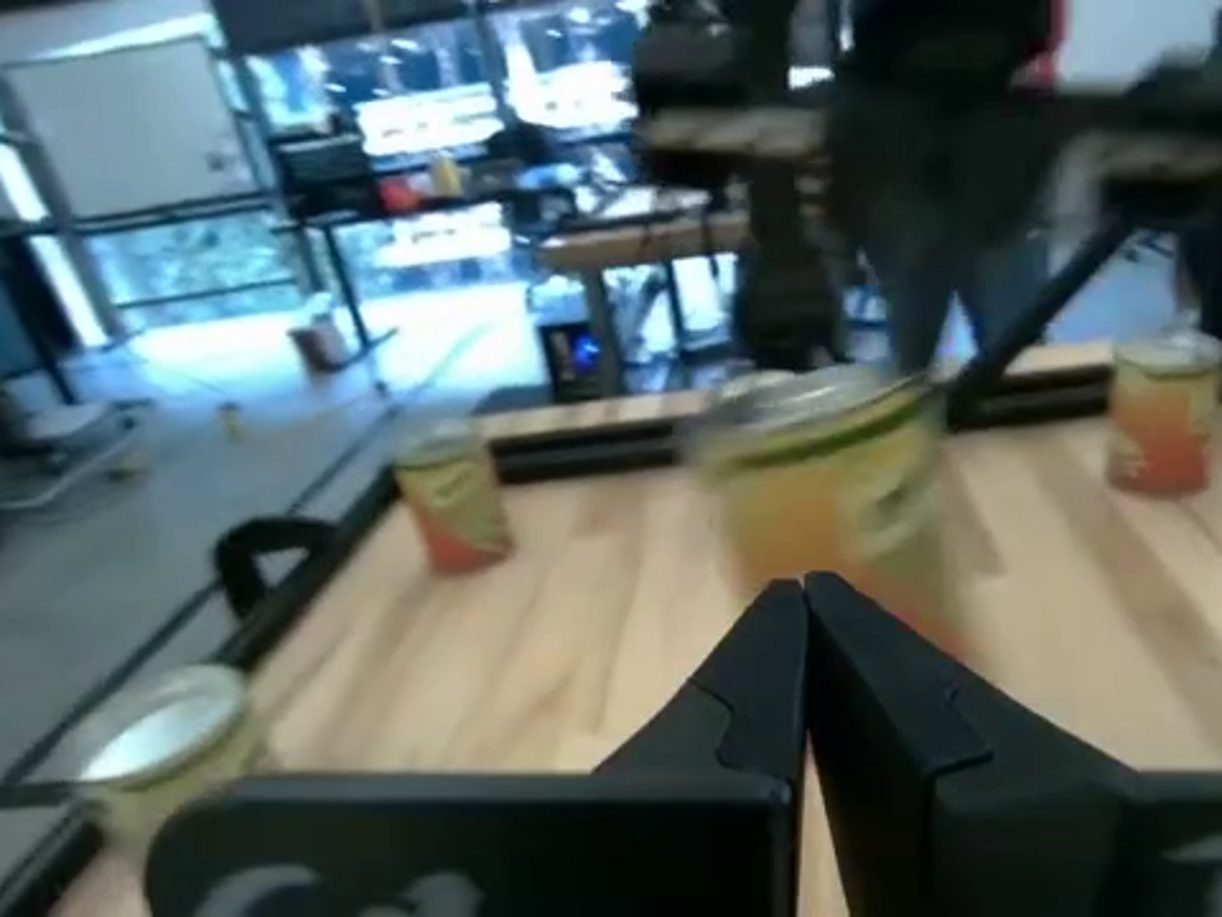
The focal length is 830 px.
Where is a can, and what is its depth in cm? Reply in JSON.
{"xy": [444, 459], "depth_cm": 57.1}
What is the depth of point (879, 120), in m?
0.23
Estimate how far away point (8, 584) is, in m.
2.52
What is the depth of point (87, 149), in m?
3.92
